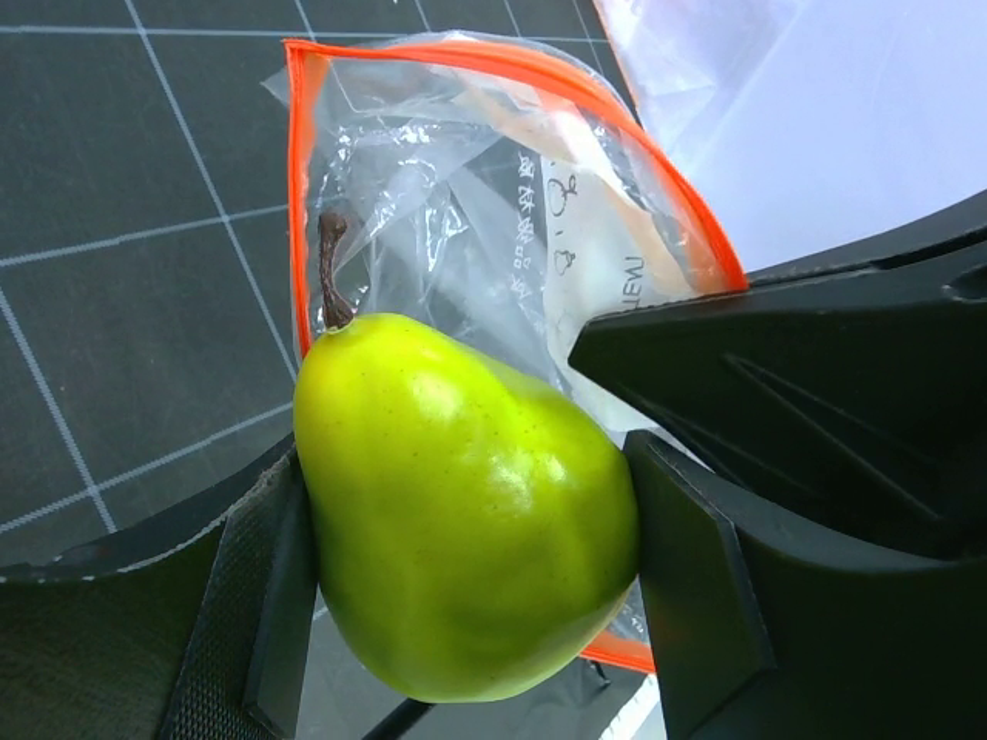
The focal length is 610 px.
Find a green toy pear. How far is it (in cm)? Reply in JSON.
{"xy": [474, 512], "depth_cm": 10.5}
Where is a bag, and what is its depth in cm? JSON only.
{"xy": [512, 208], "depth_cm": 13.2}
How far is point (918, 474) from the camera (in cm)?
11.3
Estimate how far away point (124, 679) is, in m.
0.063
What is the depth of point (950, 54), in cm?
49.0
